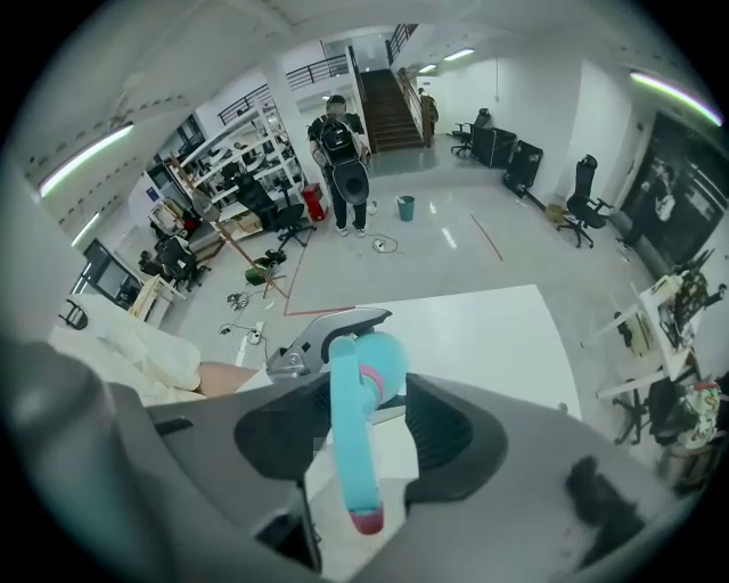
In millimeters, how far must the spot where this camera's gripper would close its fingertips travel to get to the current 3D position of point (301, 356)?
71

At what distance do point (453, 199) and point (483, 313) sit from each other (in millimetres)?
2623

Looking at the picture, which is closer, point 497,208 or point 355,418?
point 355,418

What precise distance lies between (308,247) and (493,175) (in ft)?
12.352

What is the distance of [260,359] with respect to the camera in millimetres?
1468

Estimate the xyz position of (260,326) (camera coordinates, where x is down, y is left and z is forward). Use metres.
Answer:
(0.362, 1.177, 1.669)

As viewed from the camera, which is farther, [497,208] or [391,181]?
[391,181]

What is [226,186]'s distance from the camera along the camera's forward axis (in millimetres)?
2153

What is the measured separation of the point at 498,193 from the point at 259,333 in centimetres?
425.1

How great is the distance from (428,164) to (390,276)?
9.979ft

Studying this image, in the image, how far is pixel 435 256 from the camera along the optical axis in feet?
5.999

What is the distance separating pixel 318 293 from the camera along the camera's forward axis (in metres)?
1.825

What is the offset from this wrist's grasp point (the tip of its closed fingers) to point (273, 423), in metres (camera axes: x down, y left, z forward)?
(-0.001, 0.031, -0.052)

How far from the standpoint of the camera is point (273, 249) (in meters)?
2.438

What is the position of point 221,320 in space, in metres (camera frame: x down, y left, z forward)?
(0.364, 1.936, 1.841)

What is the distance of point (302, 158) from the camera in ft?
7.715

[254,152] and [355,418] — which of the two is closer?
[355,418]

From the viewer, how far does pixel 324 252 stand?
221.1 cm

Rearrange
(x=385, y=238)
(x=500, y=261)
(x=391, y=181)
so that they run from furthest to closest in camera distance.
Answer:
(x=391, y=181) > (x=385, y=238) > (x=500, y=261)

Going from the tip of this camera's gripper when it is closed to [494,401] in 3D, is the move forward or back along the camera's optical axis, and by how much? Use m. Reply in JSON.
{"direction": "back", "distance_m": 0.048}

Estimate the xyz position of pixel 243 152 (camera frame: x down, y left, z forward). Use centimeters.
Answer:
(-209.9, 186.7, 177.8)

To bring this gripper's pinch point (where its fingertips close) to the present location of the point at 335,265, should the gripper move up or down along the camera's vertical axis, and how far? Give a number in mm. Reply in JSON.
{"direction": "up", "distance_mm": 377}

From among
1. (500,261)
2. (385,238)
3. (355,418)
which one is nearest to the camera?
(355,418)

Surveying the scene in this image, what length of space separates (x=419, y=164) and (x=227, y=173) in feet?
12.124

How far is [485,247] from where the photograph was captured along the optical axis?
1787 mm

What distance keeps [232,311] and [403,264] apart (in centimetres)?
221.7

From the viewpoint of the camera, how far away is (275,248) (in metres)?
2.454
